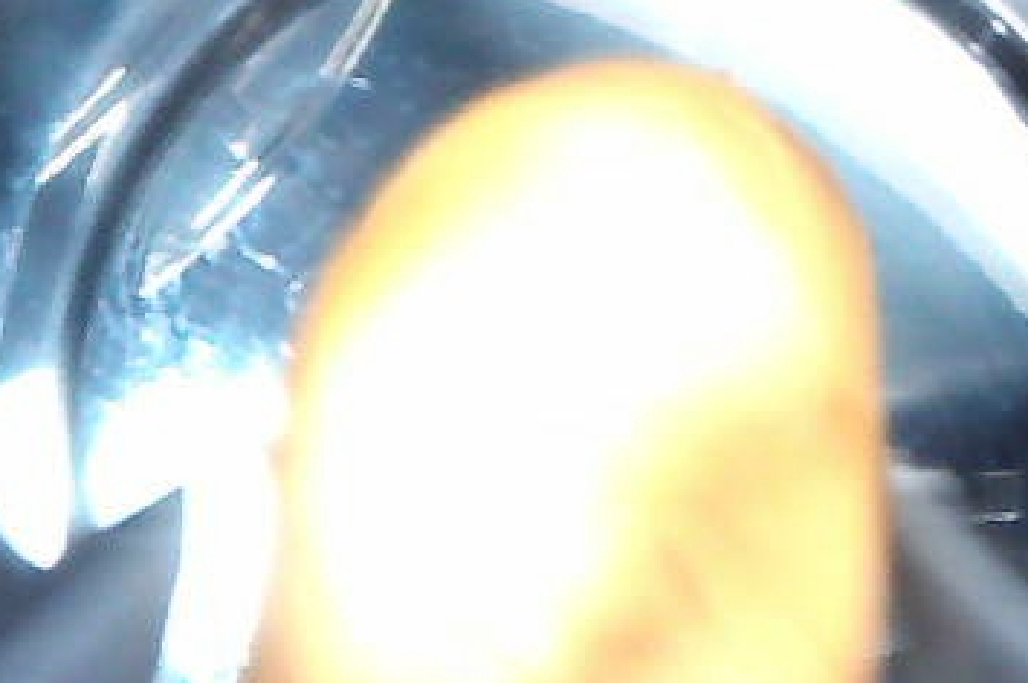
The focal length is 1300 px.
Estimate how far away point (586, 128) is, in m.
0.097
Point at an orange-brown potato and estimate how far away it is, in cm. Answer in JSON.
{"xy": [580, 594], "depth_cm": 8.5}
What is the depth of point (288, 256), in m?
0.175
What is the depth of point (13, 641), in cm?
8.7
